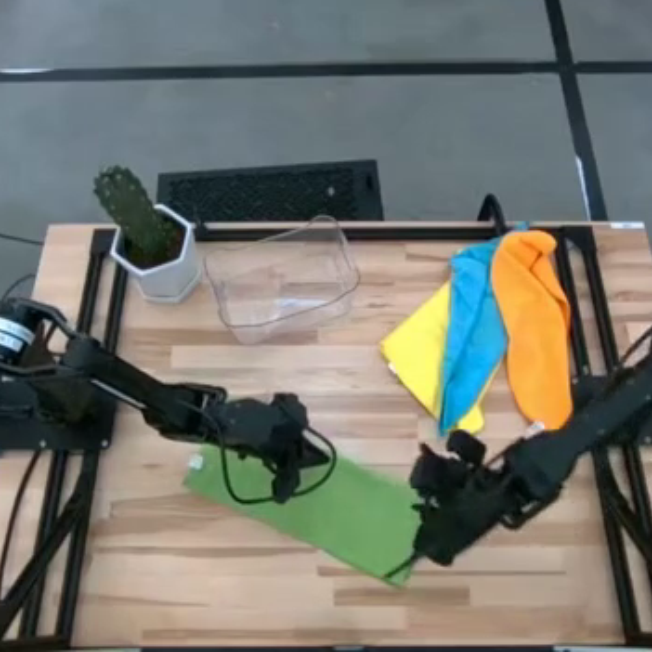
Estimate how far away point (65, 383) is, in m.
0.870
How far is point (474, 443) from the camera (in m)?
0.869
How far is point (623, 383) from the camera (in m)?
0.652
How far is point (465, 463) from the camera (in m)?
0.858
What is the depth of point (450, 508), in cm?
70.1
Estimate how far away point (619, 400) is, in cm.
65.3
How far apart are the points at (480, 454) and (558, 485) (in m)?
0.200
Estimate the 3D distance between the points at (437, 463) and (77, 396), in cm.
54.3
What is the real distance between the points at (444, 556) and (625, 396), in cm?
32.1
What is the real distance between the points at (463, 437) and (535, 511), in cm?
18.8
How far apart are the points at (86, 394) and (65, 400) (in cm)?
4.8
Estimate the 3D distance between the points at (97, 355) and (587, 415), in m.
0.575
